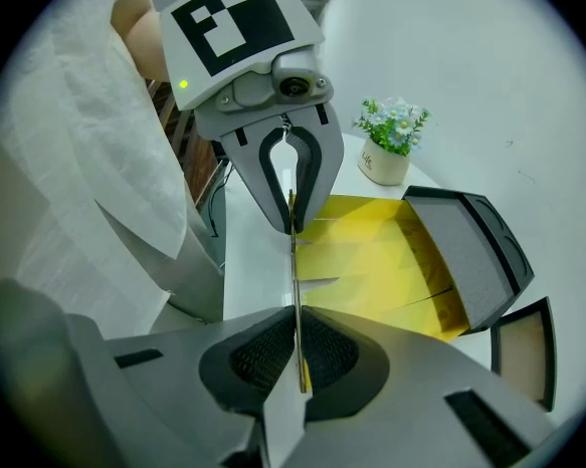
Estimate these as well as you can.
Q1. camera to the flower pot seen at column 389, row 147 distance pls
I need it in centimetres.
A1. 23.5 cm

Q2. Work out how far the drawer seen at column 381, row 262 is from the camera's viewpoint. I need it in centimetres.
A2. 18.7 cm

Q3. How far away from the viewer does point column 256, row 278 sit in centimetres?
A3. 18.4 cm

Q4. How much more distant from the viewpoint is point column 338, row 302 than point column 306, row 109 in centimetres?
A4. 5.3 cm

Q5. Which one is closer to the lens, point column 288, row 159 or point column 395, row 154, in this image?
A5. point column 395, row 154

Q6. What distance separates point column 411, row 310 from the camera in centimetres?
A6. 14.5 cm

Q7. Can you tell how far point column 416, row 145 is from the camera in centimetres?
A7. 20.8 cm

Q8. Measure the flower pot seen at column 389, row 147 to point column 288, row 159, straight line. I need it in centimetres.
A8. 24.0 cm

